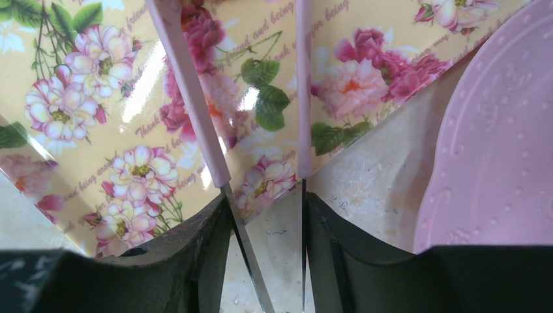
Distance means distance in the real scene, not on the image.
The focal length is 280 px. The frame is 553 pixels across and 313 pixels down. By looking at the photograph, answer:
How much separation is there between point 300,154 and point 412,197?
0.066m

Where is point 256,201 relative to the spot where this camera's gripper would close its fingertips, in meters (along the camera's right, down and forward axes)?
(-0.007, 0.003, 0.003)

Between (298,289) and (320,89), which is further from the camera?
(298,289)

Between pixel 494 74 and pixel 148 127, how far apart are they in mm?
168

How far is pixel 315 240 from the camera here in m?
0.108

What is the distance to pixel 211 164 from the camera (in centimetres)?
14.1

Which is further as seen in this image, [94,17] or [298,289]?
[298,289]

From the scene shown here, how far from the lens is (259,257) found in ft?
0.540

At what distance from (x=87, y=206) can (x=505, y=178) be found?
0.226 metres

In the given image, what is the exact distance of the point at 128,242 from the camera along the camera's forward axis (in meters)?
0.164

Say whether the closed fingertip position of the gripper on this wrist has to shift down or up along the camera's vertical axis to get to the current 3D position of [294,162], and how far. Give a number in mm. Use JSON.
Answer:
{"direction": "up", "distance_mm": 18}

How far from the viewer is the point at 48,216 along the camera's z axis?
0.146 metres

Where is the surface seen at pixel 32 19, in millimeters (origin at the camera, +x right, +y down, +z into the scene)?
(-123, -70, 141)

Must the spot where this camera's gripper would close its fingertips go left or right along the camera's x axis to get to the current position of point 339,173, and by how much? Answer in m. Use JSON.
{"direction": "right", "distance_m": 0.038}

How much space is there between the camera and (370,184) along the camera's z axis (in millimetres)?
152

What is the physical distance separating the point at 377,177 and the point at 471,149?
0.149 ft

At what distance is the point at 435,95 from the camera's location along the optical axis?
0.140 m

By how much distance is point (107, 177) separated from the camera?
15.6 cm

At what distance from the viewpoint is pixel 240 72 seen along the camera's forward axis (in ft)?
0.458

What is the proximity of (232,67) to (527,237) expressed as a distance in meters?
0.178

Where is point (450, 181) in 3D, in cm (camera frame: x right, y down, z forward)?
(8.4, 1.1, 13.5)

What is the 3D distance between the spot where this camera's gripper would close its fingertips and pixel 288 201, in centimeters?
1.3

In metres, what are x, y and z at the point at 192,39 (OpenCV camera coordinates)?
(-0.041, -0.058, 0.137)
